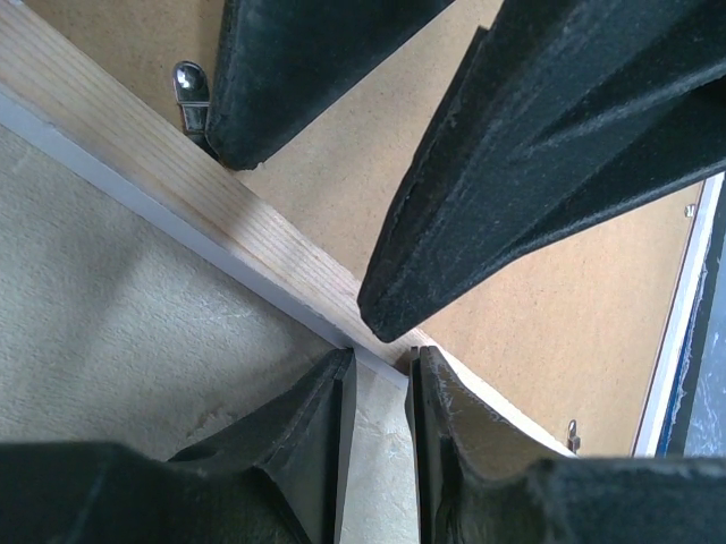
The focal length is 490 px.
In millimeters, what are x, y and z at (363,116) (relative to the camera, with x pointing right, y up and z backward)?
(1, 47, -148)

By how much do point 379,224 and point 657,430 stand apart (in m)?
0.269

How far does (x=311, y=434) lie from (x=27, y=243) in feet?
0.228

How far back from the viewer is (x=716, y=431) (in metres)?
0.448

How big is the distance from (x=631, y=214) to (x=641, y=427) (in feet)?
0.455

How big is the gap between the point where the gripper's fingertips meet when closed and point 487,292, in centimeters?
6.1

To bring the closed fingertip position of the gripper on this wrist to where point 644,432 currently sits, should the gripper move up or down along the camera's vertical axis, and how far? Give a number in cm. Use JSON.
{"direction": "down", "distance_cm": 7.7}

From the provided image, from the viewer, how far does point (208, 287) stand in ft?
0.415

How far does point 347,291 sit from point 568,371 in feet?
0.510

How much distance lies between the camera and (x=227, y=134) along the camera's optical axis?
110 mm

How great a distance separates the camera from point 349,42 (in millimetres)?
110

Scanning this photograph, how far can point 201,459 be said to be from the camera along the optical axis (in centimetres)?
7.0

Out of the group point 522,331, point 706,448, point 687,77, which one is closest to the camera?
point 687,77

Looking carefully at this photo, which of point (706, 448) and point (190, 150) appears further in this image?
point (706, 448)

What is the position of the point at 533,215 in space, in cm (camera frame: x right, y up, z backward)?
(2.9, 0.9, -7.9)

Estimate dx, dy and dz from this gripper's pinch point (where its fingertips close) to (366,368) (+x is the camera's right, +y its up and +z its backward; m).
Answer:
(-0.005, -0.006, -0.013)

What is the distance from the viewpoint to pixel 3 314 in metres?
0.101

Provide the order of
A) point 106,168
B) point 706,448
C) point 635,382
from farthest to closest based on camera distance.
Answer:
point 706,448 → point 635,382 → point 106,168

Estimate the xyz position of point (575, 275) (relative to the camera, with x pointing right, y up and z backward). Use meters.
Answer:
(0.107, -0.002, -0.236)

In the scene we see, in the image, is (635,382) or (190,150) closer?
(190,150)

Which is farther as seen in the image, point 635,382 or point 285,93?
point 635,382

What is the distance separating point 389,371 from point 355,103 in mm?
81

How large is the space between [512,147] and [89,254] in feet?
0.302

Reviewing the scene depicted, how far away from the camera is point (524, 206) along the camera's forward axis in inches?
2.95

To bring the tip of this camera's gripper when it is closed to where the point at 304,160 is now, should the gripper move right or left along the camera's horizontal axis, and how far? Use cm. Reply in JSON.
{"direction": "left", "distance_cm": 2.2}

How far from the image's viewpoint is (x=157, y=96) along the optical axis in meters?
0.109

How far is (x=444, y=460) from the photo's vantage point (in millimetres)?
68
